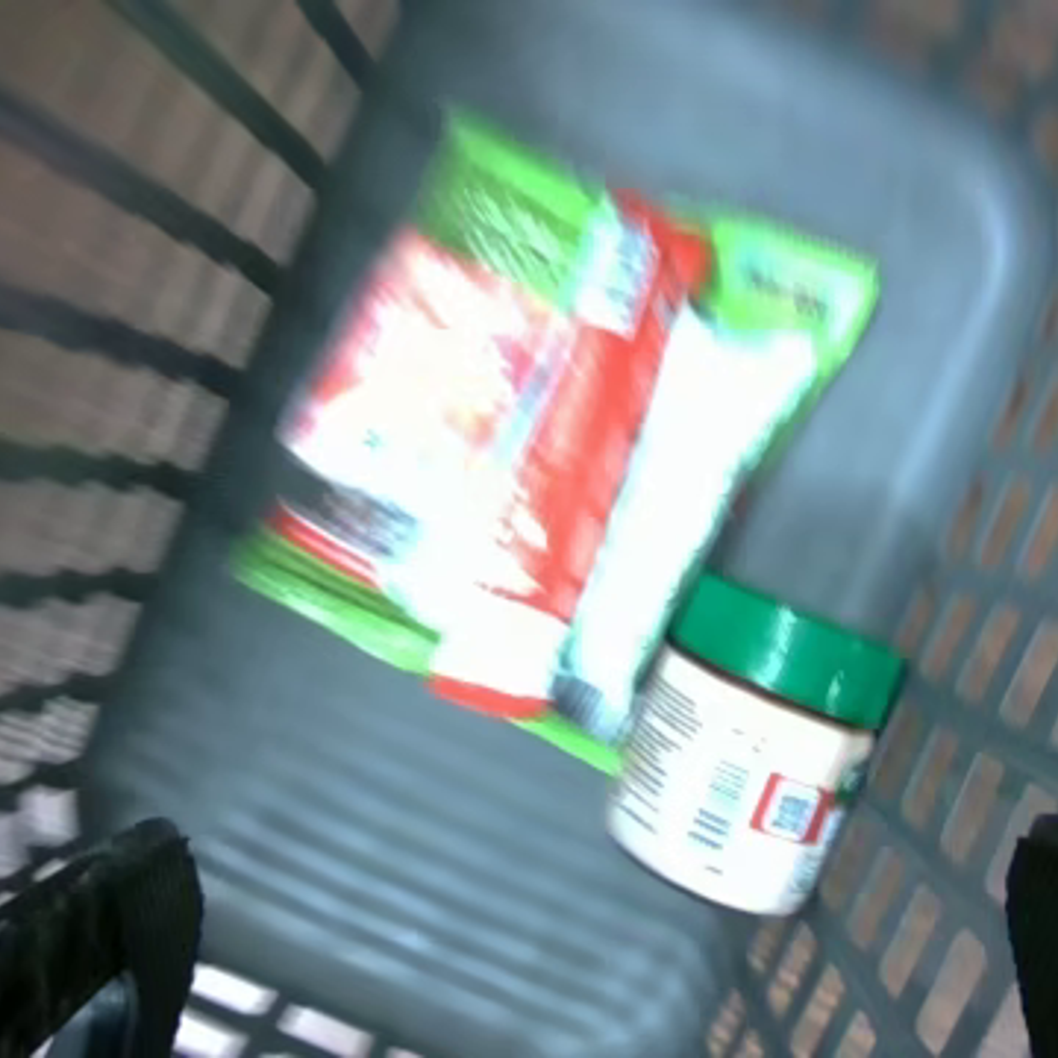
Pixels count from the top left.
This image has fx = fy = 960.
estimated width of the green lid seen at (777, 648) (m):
0.022
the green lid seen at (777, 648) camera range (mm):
254
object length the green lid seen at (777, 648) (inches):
2.5
